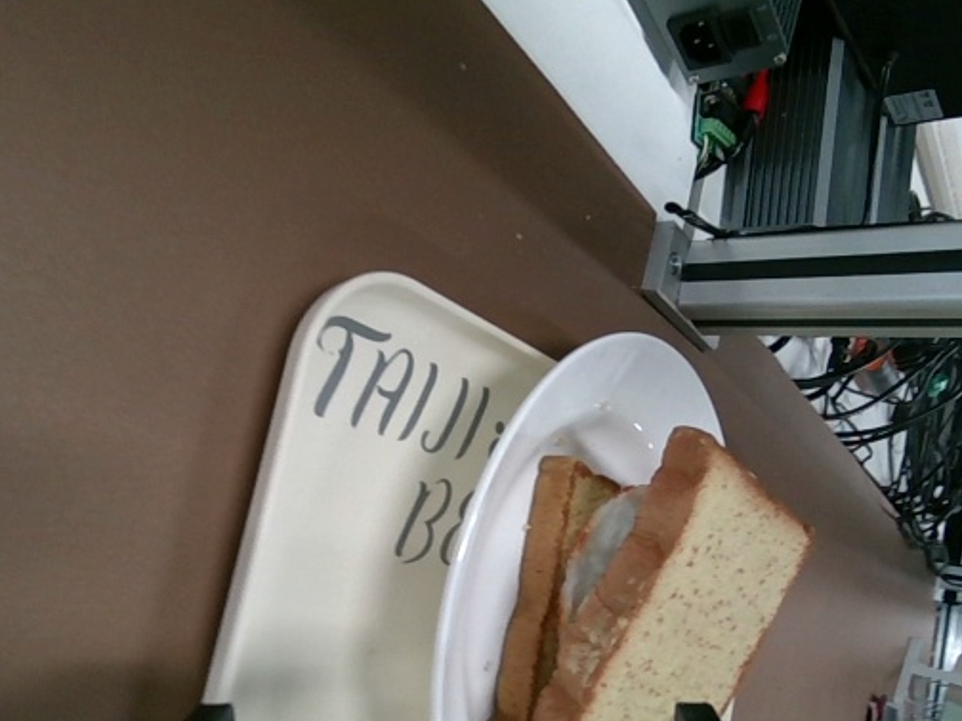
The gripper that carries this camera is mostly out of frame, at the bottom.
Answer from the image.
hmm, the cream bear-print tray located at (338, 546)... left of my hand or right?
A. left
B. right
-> A
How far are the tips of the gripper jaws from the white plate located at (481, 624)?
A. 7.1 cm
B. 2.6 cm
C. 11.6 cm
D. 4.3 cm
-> C
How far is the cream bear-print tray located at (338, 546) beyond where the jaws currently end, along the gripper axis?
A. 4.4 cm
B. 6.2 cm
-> B
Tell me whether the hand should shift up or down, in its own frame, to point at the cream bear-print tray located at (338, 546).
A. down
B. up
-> B
